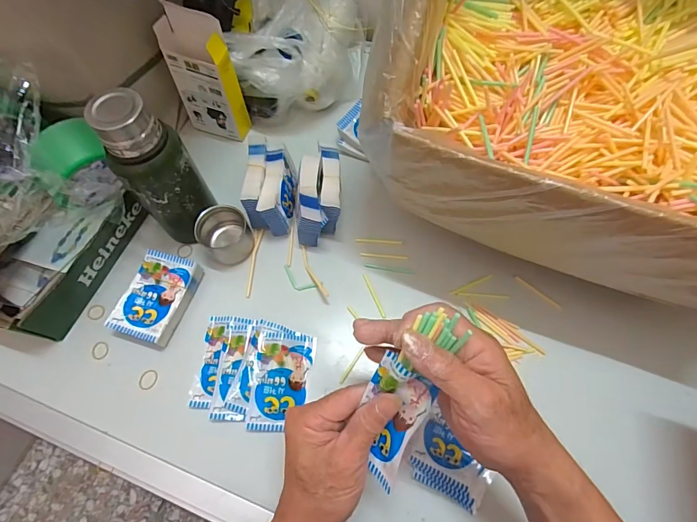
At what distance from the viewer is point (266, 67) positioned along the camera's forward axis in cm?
53.6

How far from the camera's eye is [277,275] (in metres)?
0.50

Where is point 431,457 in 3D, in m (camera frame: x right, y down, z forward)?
(0.086, 0.203, 0.397)

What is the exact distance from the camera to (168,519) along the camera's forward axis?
3.101 feet

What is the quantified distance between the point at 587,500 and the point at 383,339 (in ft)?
0.54

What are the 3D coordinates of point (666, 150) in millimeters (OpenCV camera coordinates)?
(272, -94, 328)

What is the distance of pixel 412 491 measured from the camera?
1.280ft

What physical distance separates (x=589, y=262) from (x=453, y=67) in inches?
9.37

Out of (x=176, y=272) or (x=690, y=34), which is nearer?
(x=690, y=34)

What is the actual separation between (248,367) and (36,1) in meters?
0.44

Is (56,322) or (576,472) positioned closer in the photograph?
(576,472)

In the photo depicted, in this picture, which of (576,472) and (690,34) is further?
(690,34)

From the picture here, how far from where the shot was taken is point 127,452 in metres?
0.46

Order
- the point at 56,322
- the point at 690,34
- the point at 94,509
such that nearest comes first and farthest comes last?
1. the point at 690,34
2. the point at 56,322
3. the point at 94,509

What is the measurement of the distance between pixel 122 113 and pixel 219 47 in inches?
7.11

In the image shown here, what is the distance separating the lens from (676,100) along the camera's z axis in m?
0.34

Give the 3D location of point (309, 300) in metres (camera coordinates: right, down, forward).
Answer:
(-0.049, 0.050, 0.481)

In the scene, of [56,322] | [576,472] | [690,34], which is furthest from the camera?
[56,322]

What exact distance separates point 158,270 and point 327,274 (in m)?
0.21

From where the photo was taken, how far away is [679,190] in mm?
317

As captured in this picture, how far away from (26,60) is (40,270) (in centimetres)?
24.5

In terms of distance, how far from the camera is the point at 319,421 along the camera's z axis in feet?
0.97

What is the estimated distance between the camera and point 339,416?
30.1 cm
